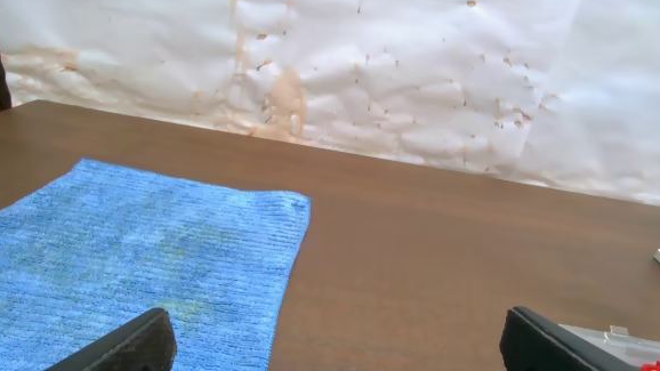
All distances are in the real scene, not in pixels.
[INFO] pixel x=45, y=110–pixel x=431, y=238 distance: 63.8 centimetres.
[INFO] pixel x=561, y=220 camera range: 52.7 centimetres.
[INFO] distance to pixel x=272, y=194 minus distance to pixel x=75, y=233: 10.4 centimetres.
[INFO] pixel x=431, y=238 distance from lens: 44.3 centimetres.
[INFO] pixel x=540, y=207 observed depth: 55.8 centimetres.
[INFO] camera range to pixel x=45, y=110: 60.3 centimetres.
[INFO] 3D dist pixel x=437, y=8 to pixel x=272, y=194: 35.1 centimetres.
